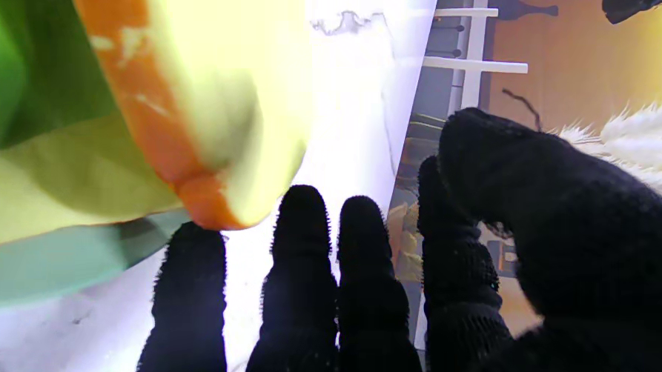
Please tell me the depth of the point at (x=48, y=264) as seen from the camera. 13.0 cm.
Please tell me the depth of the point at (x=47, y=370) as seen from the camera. 13.4 cm.
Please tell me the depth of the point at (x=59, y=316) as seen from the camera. 13.7 cm.
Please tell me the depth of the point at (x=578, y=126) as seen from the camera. 57.2 cm.
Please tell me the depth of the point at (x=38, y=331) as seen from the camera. 13.1 cm.
